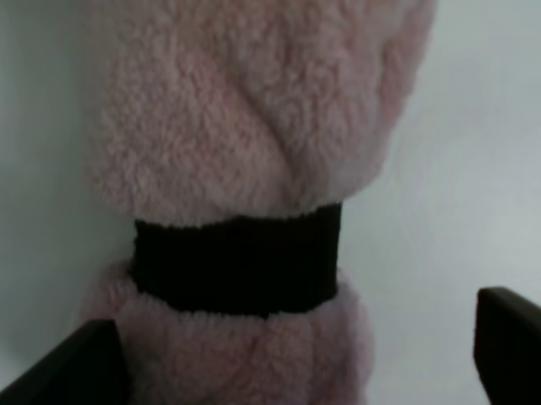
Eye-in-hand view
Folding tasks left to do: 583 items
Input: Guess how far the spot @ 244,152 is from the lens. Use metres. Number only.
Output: 0.10
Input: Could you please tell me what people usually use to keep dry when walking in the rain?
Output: An umbrella
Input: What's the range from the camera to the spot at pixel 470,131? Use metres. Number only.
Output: 0.16
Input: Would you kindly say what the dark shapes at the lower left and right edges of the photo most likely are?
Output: They are most likely the fingers of the gripper.
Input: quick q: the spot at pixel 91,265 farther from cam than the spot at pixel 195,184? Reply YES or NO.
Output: YES
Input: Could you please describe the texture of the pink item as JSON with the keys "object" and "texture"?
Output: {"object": "pink item", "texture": "fluffy"}
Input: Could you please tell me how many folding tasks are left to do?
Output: 583 items
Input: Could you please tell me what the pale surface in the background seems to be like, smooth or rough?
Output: The pale background surface looks smooth.
